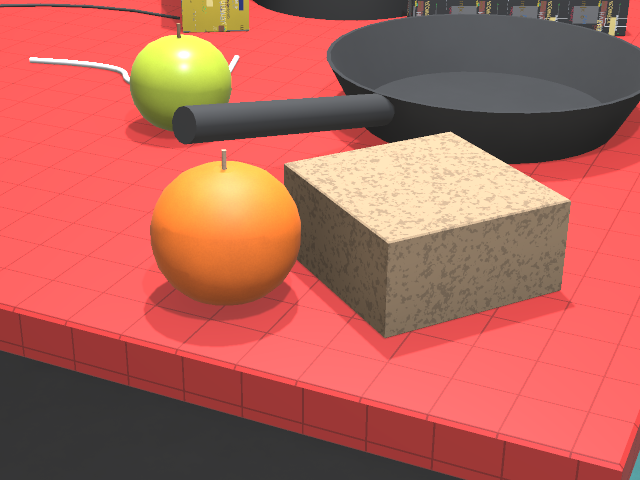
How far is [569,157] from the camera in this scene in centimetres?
80.6

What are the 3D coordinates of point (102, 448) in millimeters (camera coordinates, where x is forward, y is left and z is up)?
(1717, 318, -305)

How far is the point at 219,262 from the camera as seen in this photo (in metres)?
0.575

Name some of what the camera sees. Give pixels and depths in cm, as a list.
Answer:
- pan (455, 78): 94.6 cm

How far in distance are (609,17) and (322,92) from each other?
0.308 metres

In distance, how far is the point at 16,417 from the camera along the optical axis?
1785 millimetres

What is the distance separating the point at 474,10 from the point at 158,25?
0.291 metres

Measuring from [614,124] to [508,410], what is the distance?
338 millimetres

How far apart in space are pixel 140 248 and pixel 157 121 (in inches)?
6.72

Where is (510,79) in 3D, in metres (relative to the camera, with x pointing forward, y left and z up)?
(0.946, -0.153, 0.129)

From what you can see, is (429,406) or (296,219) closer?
(429,406)

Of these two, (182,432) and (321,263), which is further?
(182,432)

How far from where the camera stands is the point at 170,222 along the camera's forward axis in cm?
58.2

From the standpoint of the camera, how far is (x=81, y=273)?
2.120 feet

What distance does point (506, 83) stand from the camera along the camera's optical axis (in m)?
0.936

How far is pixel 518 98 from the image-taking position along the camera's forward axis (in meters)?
0.904

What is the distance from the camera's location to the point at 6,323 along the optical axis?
617 millimetres

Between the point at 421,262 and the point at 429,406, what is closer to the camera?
the point at 429,406
